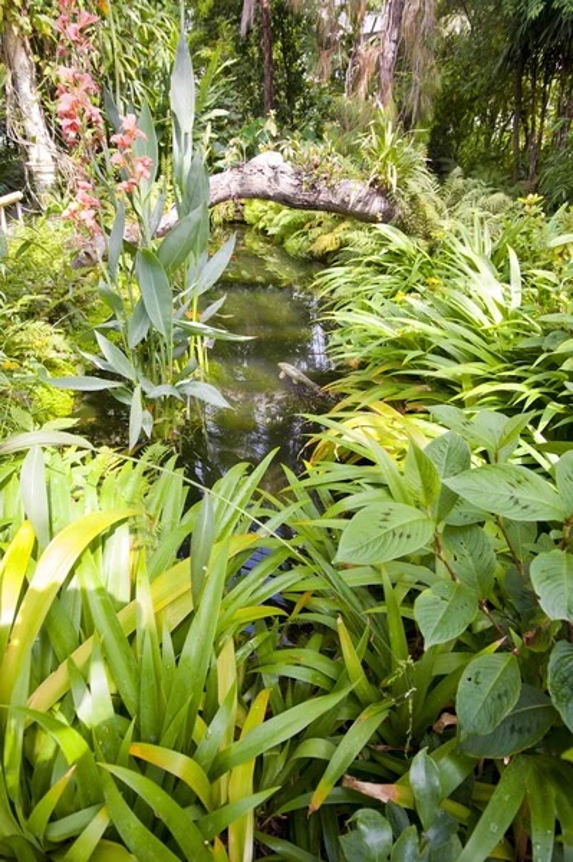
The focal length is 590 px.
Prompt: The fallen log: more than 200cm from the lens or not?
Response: Yes

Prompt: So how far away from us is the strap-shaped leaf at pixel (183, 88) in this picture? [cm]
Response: Approx. 223cm

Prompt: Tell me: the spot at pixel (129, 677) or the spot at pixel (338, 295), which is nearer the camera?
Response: The spot at pixel (129, 677)

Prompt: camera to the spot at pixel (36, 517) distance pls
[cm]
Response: Approx. 158cm

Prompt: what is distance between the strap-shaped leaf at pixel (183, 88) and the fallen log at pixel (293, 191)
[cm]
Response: Approx. 278cm

